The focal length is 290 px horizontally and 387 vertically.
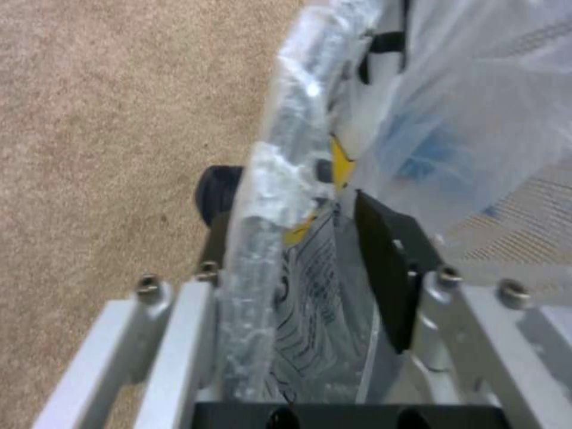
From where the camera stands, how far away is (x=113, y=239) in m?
0.30

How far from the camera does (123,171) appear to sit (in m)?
0.32

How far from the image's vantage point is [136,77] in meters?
0.33

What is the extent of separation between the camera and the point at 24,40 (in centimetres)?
31.5

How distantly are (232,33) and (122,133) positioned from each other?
0.16m

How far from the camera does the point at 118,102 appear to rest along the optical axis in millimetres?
325

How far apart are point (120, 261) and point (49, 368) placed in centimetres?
9.7

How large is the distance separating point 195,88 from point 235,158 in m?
0.08

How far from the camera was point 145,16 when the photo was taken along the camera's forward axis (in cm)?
34.5

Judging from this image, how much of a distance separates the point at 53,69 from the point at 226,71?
0.621 feet

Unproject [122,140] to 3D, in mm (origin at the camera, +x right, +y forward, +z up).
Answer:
(-182, 320, 64)

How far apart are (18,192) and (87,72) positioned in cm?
11.9

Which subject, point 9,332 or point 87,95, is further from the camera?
point 87,95

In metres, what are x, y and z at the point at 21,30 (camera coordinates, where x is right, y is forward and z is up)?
(-0.292, 0.316, 0.155)

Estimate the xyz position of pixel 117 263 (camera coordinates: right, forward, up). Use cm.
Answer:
(-17.7, 30.3, -3.7)

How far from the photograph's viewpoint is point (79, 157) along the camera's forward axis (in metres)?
0.31

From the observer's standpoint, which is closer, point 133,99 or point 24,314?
point 24,314

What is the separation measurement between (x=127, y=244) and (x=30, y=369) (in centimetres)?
12.1

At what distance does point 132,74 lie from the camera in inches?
13.09

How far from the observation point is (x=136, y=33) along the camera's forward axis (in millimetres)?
340
